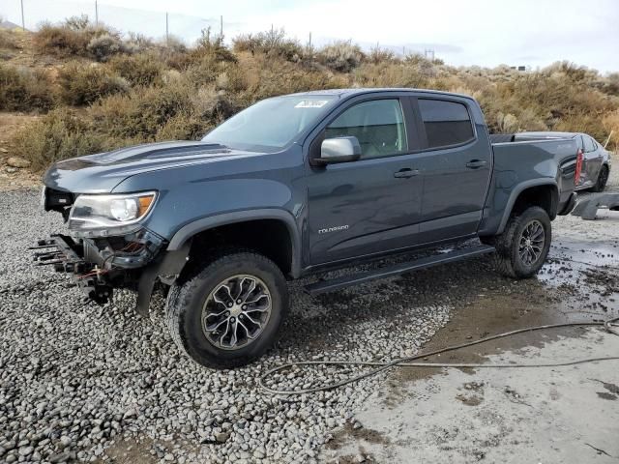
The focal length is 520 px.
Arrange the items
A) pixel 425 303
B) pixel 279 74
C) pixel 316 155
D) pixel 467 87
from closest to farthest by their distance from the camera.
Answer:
pixel 316 155, pixel 425 303, pixel 279 74, pixel 467 87

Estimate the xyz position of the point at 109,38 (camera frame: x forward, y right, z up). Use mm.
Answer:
(18719, -7197, 6988)

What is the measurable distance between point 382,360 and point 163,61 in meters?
16.4

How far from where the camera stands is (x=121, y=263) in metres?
3.23

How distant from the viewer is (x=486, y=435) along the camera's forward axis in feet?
9.59

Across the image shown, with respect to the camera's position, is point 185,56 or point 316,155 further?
point 185,56

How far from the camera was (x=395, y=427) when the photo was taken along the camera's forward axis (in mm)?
2992

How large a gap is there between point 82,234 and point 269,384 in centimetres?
155

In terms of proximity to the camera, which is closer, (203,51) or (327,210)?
(327,210)

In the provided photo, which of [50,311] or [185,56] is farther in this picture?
[185,56]

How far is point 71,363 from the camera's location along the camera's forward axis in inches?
140

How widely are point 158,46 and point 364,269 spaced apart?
57.3 ft

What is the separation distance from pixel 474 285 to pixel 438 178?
5.06 ft

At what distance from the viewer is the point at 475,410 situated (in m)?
3.18

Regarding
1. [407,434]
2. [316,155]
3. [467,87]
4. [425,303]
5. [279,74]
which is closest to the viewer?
[407,434]

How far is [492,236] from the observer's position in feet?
18.2

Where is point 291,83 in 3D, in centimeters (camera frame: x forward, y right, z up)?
(1683, -58, 481)

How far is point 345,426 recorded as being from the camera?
118 inches

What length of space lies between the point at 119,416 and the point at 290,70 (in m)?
17.6

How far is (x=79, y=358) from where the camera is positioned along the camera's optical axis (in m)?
3.64

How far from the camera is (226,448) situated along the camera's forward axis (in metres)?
2.79

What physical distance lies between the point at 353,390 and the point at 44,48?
61.7 feet

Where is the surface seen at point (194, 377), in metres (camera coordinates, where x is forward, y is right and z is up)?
(3.50, -0.77, -0.98)
